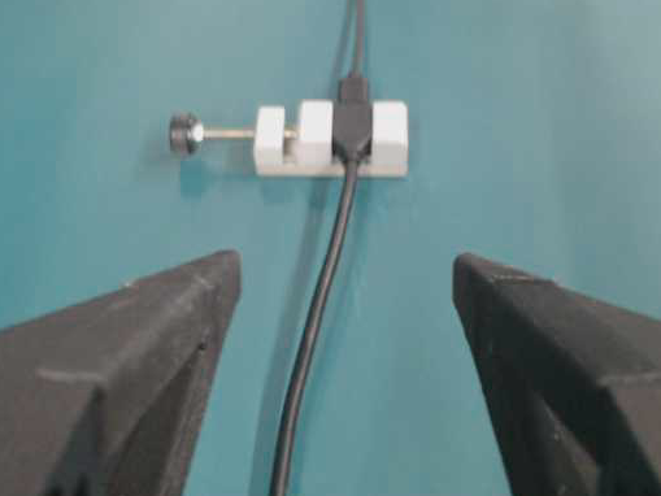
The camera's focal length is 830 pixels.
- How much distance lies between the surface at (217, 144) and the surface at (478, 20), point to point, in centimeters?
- 14.4 cm.
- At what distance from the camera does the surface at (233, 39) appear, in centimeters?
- 39.4 cm.
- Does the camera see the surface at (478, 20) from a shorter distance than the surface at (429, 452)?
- No.
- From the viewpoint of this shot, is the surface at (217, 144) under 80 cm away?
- Yes.
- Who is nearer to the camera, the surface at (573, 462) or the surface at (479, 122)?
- The surface at (573, 462).
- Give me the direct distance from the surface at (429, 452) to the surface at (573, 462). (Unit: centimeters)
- 17.0 cm.
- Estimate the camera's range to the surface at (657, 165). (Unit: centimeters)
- 34.0 cm.
